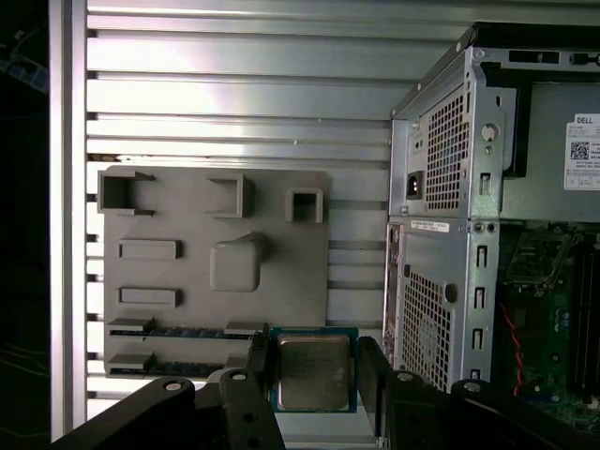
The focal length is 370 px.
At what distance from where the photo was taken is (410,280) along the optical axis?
0.937 feet

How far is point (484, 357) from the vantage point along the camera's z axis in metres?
0.197

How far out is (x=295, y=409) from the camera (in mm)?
155

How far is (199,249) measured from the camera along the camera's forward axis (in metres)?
0.360

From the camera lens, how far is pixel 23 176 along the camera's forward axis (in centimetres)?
116.9

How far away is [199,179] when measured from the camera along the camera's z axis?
35.8 cm

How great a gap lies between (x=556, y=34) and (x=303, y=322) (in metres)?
0.290

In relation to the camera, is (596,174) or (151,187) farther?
(151,187)

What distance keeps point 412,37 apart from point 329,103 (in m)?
0.103

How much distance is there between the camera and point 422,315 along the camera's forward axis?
259 mm

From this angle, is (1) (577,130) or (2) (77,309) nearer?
(1) (577,130)

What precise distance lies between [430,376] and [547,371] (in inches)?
7.83

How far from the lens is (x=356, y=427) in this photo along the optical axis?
373 mm

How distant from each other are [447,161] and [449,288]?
9.5 cm

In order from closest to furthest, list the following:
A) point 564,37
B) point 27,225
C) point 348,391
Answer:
point 348,391 → point 564,37 → point 27,225

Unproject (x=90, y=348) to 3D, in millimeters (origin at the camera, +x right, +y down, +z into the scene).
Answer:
(-210, 118, 373)

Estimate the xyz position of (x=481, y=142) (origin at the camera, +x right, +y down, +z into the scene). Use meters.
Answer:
(0.095, -0.046, 0.192)
